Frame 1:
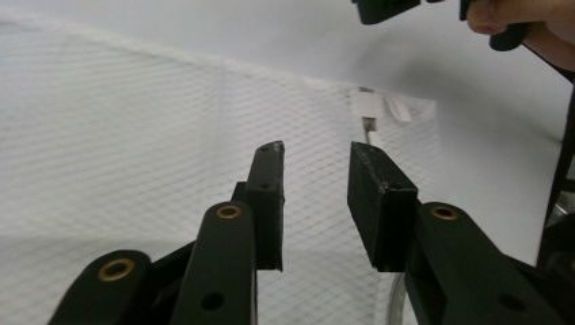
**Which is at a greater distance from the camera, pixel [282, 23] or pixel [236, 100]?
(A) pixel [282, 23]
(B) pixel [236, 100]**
A

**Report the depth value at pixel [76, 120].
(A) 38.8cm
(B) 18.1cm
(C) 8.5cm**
B

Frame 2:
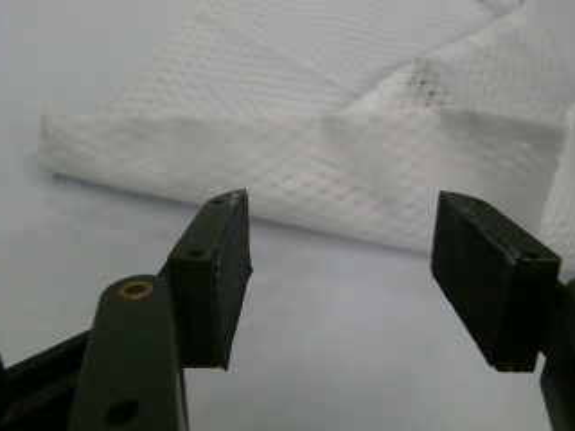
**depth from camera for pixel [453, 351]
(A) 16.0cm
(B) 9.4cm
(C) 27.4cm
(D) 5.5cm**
A

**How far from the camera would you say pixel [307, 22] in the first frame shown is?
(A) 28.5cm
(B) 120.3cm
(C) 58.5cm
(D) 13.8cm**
A

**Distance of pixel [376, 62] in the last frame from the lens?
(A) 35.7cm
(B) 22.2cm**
B

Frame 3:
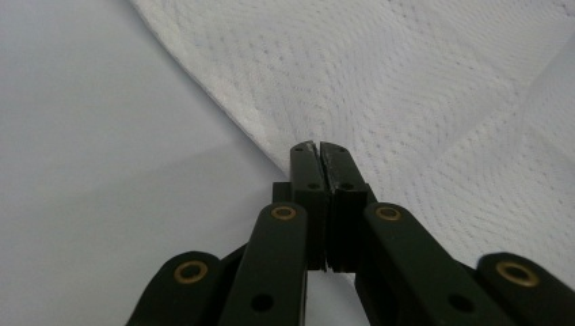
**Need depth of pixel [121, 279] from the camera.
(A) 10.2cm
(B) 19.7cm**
A

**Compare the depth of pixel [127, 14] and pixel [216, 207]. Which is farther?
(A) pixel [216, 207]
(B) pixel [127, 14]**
B

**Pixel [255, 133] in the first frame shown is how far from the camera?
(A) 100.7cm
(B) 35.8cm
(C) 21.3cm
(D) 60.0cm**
C

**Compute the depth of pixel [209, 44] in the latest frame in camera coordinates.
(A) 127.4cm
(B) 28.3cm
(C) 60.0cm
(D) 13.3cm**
D

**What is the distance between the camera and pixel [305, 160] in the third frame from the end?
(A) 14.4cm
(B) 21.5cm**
B

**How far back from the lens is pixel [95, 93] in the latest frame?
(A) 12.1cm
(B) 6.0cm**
A

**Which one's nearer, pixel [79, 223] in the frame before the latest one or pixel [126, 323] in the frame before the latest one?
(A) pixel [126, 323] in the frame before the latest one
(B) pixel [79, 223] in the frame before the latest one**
A

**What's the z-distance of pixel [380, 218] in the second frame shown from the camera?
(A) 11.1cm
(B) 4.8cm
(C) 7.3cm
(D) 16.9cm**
D

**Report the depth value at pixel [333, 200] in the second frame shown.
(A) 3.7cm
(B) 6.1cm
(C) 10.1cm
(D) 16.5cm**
D

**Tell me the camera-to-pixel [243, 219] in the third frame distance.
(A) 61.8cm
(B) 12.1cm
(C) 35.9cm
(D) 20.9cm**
B

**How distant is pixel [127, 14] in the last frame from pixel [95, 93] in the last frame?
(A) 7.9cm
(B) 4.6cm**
B

